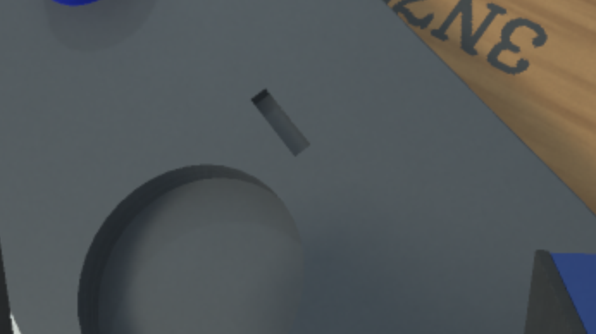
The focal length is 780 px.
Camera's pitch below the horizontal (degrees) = 64
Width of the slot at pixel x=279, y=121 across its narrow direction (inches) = 0.2
